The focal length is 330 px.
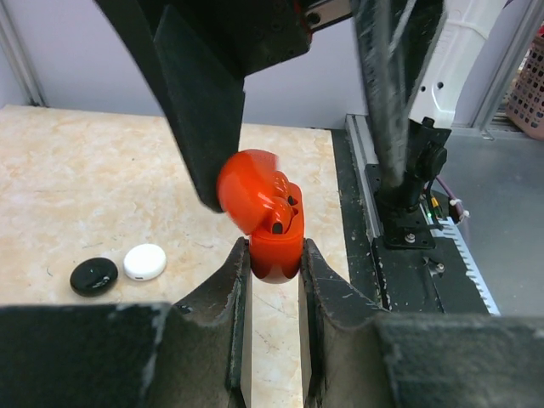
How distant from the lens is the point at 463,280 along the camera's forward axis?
408 mm

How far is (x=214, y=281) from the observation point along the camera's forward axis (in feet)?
0.313

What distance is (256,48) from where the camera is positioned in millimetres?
153

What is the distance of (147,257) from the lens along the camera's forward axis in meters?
0.393

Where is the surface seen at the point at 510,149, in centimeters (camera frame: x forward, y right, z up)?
(67.8, 48.3, 11.4)

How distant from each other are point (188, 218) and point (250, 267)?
14.37 inches

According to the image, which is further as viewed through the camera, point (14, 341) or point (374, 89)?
point (374, 89)

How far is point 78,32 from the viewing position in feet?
2.229

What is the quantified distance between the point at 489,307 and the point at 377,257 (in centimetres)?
13.6

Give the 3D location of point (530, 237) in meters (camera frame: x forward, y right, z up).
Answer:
(0.476, 0.369, -0.048)

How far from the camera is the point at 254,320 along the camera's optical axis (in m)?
0.360

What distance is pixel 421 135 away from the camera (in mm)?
406

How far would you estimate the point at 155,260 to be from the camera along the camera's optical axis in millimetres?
392

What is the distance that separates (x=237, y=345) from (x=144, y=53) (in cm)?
10.4

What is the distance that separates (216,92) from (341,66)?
620 millimetres

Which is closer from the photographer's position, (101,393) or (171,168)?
(101,393)

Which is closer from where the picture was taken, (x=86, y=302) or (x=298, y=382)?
(x=298, y=382)
